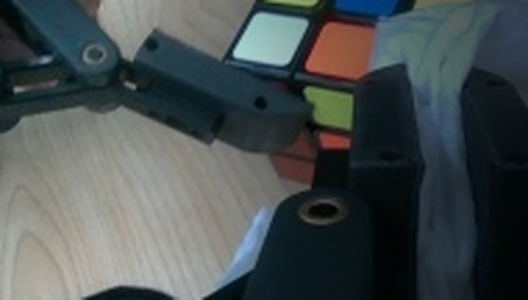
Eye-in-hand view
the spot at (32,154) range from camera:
32cm.
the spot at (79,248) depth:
28cm.
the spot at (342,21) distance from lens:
13cm.
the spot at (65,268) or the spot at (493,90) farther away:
The spot at (65,268).
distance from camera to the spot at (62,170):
31cm.
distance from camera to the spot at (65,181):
30cm.
